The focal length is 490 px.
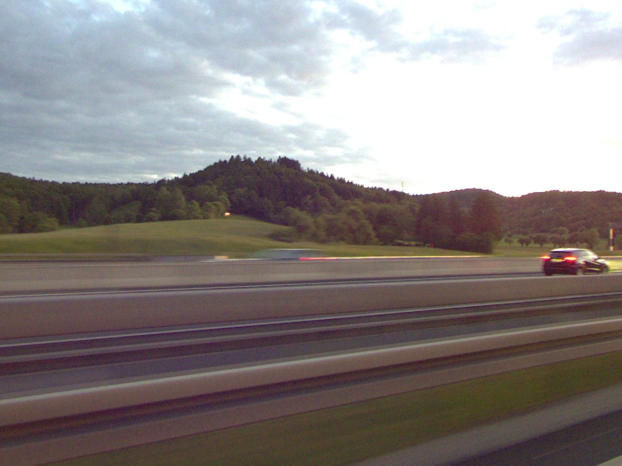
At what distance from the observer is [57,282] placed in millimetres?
16160

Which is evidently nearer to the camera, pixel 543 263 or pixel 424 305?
pixel 424 305

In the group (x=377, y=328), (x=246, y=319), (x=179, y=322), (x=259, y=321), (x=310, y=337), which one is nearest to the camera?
(x=179, y=322)

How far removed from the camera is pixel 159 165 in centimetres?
499

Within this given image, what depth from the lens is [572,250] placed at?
76.5m

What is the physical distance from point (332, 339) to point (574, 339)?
113 inches

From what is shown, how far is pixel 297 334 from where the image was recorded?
6.64 m

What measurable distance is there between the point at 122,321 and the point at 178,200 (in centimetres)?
268

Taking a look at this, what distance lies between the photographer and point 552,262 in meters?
26.4

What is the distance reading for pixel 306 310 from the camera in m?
3.26

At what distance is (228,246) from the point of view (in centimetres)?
6831

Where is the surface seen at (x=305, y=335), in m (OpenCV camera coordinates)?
(-0.08, 1.34, 6.72)

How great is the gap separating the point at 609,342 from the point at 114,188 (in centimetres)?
523

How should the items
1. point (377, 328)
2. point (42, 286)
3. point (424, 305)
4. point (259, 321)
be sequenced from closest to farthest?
point (259, 321)
point (424, 305)
point (377, 328)
point (42, 286)

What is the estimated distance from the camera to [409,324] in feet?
24.9

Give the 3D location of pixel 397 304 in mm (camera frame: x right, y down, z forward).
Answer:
(632, 512, 3774)

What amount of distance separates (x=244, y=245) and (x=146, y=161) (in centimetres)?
6632

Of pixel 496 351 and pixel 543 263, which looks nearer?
pixel 496 351

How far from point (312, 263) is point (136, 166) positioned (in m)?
17.9

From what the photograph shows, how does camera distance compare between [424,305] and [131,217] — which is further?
[131,217]

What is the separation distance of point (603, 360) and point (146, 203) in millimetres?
5429

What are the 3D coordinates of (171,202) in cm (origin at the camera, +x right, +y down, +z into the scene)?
(-147, -31, 504)

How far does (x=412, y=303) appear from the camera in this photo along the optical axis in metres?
3.81
